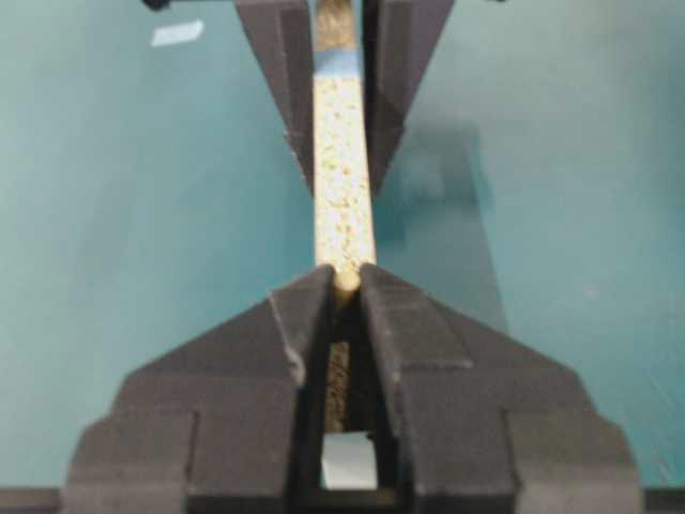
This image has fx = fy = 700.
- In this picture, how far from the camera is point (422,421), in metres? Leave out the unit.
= 0.082
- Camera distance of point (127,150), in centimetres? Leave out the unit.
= 26.6
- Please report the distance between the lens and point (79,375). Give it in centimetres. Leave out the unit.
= 21.1
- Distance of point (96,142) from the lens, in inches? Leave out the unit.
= 10.7
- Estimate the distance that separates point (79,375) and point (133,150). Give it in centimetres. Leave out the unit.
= 9.5
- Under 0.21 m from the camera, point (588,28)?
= No.
